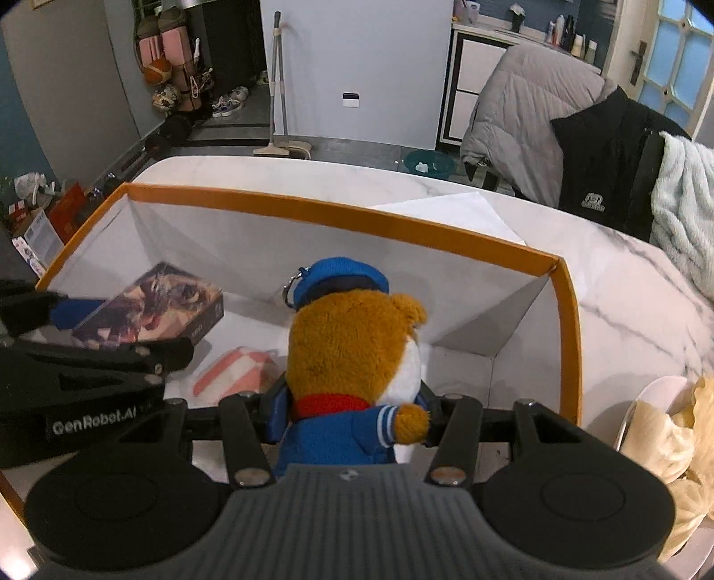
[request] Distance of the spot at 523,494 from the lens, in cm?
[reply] 5.2 cm
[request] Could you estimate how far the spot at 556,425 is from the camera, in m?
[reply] 0.078 m
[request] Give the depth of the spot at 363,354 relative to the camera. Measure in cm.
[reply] 11.6 cm
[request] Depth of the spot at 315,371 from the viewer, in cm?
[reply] 11.7 cm
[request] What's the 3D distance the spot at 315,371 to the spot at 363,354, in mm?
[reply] 18 mm
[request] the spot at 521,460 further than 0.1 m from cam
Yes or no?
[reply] No
